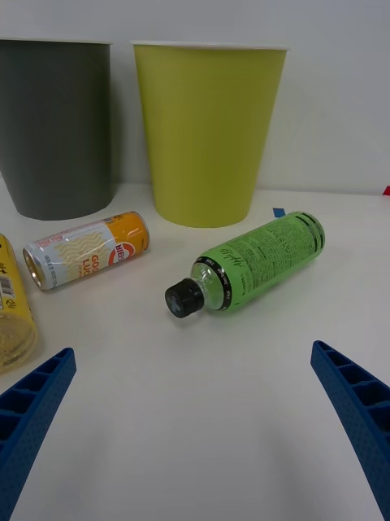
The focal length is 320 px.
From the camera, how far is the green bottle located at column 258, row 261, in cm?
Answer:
30.8 centimetres
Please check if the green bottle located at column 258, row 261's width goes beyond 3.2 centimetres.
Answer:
yes
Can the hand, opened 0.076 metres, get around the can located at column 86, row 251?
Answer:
yes
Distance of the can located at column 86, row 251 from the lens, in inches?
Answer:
13.5 inches
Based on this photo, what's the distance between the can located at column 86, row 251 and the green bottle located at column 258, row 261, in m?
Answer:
0.182 metres
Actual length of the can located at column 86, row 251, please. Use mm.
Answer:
137 millimetres
